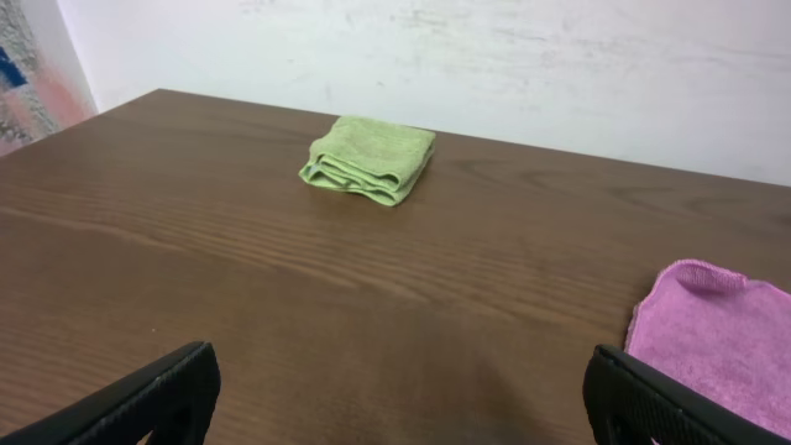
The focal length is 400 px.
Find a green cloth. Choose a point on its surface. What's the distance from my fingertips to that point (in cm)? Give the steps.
Where the fingertips would meet: pixel (395, 365), depth ≈ 9.5 cm
Green cloth: pixel (372, 153), depth ≈ 46.9 cm
Ahead = object depth - fingertip depth = 46.9 - 9.5 = 37.4 cm
Right of the fingertips ≈ -3.0 cm
Down from the fingertips ≈ -11.5 cm
Total distance = √(ahead² + right² + down²) = √(37.4² + (-3.0)² + (-11.5)²) = 39.2 cm
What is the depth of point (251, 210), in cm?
41.3
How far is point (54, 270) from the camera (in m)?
0.328
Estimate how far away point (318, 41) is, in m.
0.617
